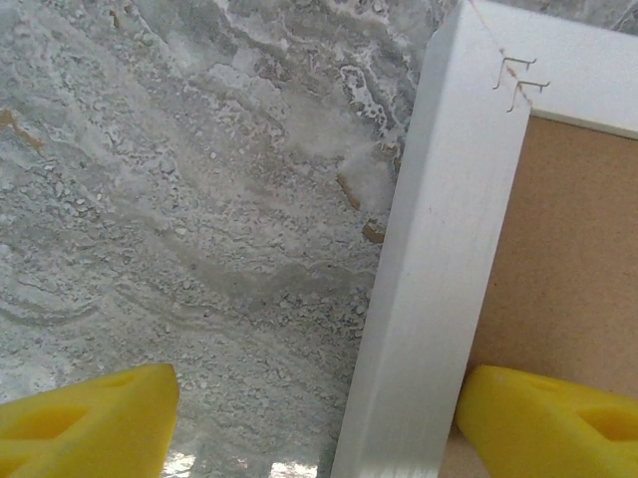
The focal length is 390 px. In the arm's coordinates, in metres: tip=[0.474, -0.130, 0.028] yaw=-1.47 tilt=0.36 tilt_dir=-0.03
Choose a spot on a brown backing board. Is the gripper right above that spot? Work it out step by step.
Brown backing board: at (559, 314)
Going straight down, the gripper lands at: (326, 362)
Gap right in the image ≈ 0.058 m
Gap up in the image ≈ 0.016 m
Image right, in the arm's axes = (cos(yaw), sin(yaw)) = (cos(-1.47), sin(-1.47)) = (0.101, -0.995)
Image up, in the arm's axes = (-sin(yaw), cos(yaw)) = (0.995, 0.101)
Move = gap right × image right + gap up × image up = 0.058 × (0.101, -0.995) + 0.016 × (0.995, 0.101) = (0.022, -0.056) m
Goal = tip + move = (0.474, -0.130) + (0.022, -0.056) = (0.496, -0.186) m
Length of the move = √(0.022² + (-0.056)²) = 0.060 m
Lined up (within 0.02 m)? 0.060 ≥ 0.02, so no
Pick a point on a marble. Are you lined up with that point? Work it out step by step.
Marble: at (200, 149)
Going straight down, the gripper lands at: (326, 362)
Gap right in the image ≈ -0.031 m
Gap up in the image ≈ 0.057 m
Image right, in the arm's axes = (cos(yaw), sin(yaw)) = (cos(-1.47), sin(-1.47)) = (0.101, -0.995)
Image up, in the arm's axes = (-sin(yaw), cos(yaw)) = (0.995, 0.101)
Move = gap right × image right + gap up × image up = -0.031 × (0.101, -0.995) + 0.057 × (0.995, 0.101) = (0.054, 0.037) m
Goal = tip + move = (0.474, -0.130) + (0.054, 0.037) = (0.528, -0.093) m
Length of the move = √(0.054² + 0.037²) = 0.065 m
Lined up (within 0.02 m)? 0.065 ≥ 0.02, so no
